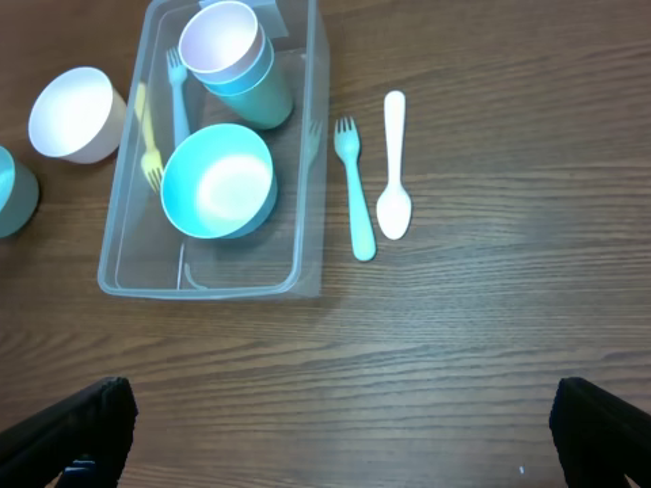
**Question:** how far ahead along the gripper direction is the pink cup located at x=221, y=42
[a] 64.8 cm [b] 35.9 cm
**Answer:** b

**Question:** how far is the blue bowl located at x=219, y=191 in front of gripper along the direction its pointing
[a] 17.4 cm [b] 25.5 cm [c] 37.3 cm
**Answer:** c

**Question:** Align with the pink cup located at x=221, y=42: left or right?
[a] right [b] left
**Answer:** b

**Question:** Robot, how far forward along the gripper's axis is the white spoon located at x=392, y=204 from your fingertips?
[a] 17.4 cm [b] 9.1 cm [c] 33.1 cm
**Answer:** c

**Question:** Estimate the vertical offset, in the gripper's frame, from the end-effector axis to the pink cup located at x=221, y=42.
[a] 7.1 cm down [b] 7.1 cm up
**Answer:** b

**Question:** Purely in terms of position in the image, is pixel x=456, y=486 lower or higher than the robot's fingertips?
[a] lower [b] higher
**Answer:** a

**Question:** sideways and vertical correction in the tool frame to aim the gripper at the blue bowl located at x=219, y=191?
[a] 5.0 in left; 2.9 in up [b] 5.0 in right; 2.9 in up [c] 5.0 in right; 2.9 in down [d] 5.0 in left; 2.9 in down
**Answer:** d

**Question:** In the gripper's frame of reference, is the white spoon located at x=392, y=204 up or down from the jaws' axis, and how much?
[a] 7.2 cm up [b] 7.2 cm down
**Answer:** b

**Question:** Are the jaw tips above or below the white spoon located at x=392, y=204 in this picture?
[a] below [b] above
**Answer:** a

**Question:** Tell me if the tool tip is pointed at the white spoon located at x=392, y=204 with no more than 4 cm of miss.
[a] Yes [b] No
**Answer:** b

